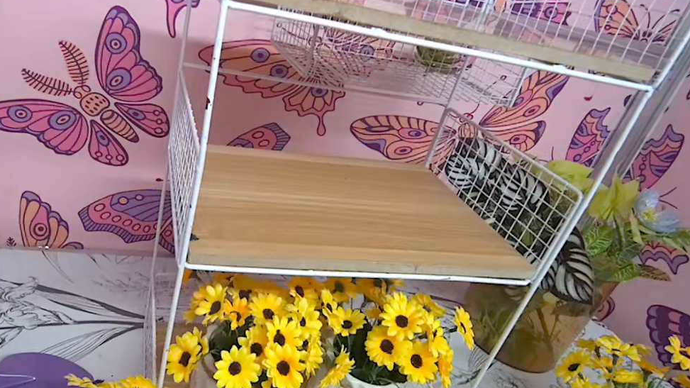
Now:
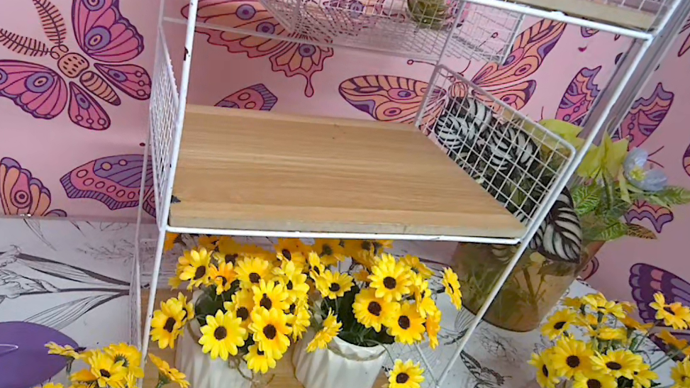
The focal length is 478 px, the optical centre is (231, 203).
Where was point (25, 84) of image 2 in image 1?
[48, 122]
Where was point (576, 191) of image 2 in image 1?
[587, 231]
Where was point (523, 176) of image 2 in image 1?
[532, 217]
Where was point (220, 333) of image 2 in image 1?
[235, 368]
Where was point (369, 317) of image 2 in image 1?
[381, 355]
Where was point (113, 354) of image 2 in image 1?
[130, 387]
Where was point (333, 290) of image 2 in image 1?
[345, 327]
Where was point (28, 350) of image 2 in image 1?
[44, 381]
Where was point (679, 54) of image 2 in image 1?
[688, 97]
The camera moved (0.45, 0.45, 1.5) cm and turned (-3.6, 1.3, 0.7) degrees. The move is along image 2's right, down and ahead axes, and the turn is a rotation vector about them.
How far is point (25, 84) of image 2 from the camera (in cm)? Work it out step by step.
Match in image 1: (48, 122)
Lens distortion: small, but non-square pixels can throw off triangulation
Depth ~ 62.6 cm
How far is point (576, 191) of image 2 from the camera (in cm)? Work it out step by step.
Match in image 1: (587, 231)
Lens distortion: small
Corrected for the turn = (587, 231) rotated by (3.6, -1.3, -0.7) degrees = (570, 197)
Parallax in x = 570 - 576 = -6 px, too small to triangulate
Depth ~ 58.7 cm
